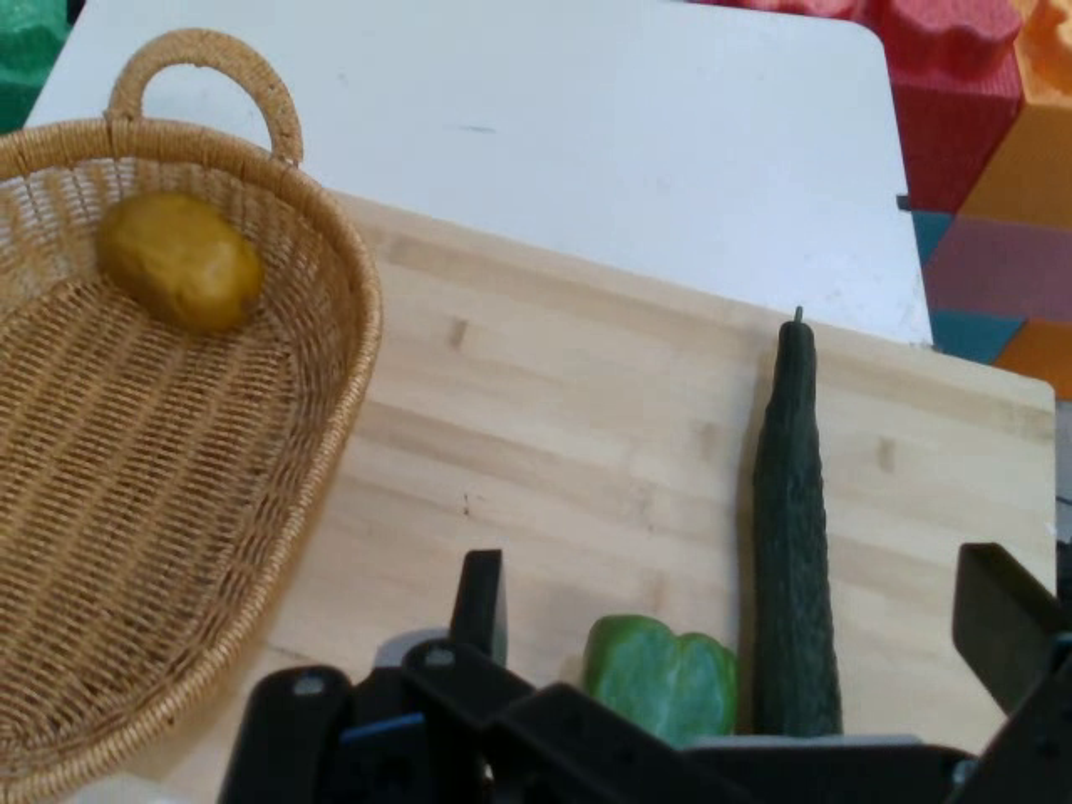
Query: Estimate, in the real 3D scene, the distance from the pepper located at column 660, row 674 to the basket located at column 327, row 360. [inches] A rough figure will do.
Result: About 10 in apart.
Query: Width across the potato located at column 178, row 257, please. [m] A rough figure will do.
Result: It's about 0.06 m across.
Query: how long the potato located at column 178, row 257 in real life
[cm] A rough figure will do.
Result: It measures roughly 9 cm.
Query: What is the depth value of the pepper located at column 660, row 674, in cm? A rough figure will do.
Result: Close to 41 cm.
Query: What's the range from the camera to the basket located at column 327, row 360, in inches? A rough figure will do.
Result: The depth is 22 in.
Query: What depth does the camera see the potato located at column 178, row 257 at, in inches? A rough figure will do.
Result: It's about 20 in away.
